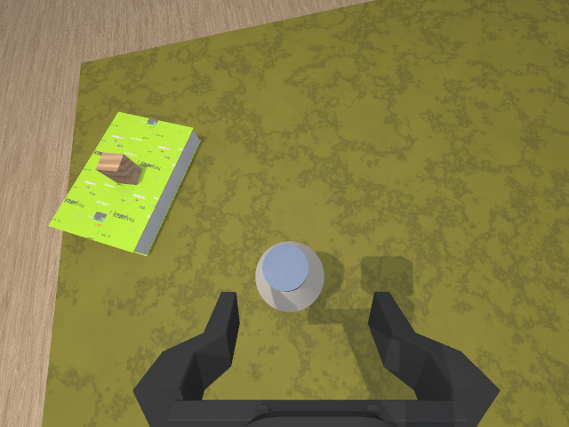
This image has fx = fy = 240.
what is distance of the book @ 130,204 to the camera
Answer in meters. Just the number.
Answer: 0.360
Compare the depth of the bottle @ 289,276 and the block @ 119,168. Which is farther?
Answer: block
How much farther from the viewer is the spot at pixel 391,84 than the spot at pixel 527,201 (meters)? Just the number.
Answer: 0.086
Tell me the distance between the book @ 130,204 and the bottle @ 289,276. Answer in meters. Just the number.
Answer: 0.314
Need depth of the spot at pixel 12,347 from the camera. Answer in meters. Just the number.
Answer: 1.080
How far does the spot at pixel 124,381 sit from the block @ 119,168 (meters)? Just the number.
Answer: 0.280
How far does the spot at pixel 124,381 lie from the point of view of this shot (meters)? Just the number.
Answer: 0.314
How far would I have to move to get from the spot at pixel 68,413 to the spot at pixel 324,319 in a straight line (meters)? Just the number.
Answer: 0.345
